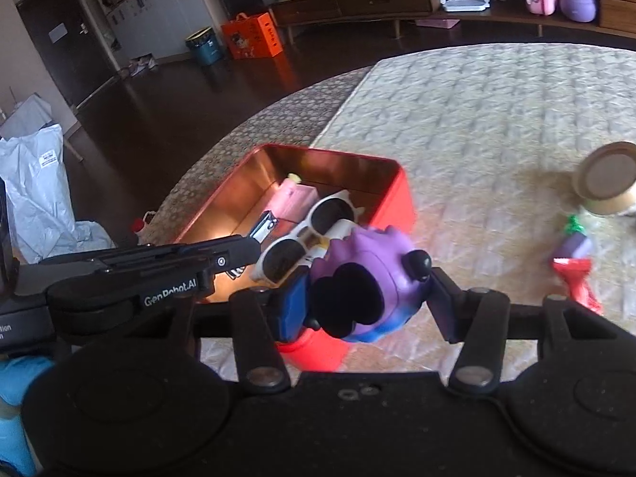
Suppose a cable pulls the round tape roll and the purple toy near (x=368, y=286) toward the lens at the same speed. Does the round tape roll arrive first?
No.
To drag the purple toy away from the round tape roll, should I pull it rightward in the picture?
No.
Shove the round tape roll away from the purple toy: does it go right or left in this picture?
Right.
Making a collage where they overlap and the real depth order is kept, which of the purple toy or the round tape roll goes in front?
The purple toy.
